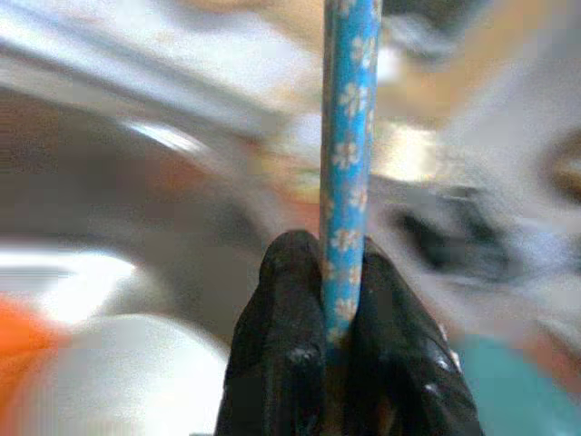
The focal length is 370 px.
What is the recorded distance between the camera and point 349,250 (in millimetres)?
64

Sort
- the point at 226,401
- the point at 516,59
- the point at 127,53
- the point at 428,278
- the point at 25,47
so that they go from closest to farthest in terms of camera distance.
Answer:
1. the point at 226,401
2. the point at 25,47
3. the point at 127,53
4. the point at 428,278
5. the point at 516,59

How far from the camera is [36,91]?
236 mm

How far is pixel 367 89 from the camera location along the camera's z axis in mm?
60

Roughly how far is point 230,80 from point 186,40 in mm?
62

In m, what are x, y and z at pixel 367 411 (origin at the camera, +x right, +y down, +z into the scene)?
(0.013, 0.033, 0.063)

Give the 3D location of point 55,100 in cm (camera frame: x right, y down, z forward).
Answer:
(-15.7, -7.9, 24.4)

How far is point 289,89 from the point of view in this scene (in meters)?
0.431

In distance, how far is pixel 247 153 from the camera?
0.357 m

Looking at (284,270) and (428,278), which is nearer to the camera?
(284,270)

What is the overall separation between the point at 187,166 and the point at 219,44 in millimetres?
141

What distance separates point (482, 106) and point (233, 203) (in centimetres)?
75.9

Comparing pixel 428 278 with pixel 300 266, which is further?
pixel 428 278

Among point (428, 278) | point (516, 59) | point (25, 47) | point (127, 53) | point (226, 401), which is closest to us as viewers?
point (226, 401)

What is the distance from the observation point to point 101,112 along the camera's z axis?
260mm

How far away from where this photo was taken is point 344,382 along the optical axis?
6.9 cm

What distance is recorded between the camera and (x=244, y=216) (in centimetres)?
30.0

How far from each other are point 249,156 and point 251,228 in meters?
0.089

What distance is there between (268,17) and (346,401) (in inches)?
14.87

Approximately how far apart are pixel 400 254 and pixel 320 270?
0.323 meters

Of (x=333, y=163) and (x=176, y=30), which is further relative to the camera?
(x=176, y=30)

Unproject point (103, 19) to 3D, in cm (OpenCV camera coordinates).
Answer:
(-15.1, -16.0, 29.3)

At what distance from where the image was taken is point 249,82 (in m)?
0.398
